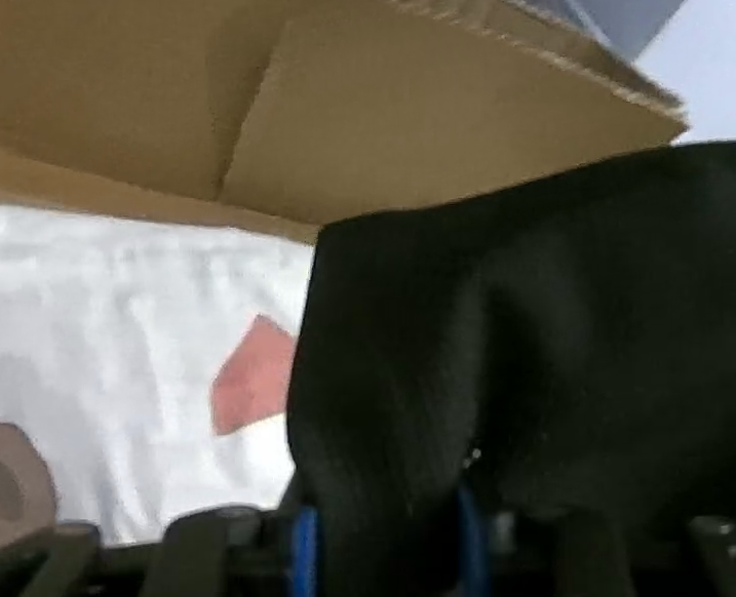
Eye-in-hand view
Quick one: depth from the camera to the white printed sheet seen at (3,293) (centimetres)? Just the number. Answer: 39.6
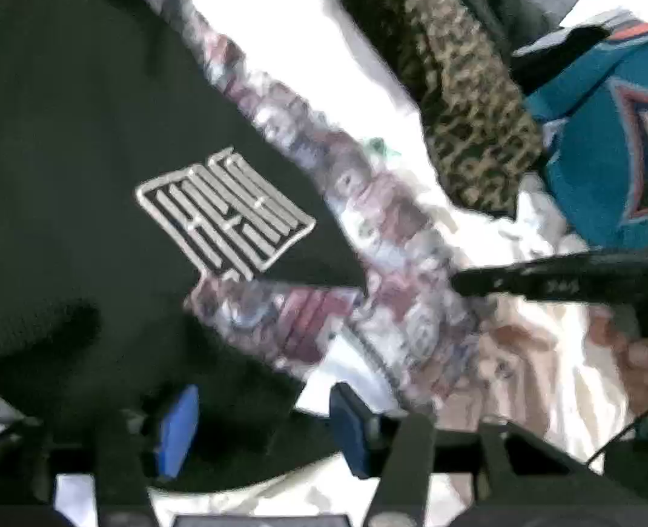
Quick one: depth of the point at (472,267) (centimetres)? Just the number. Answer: 33.7
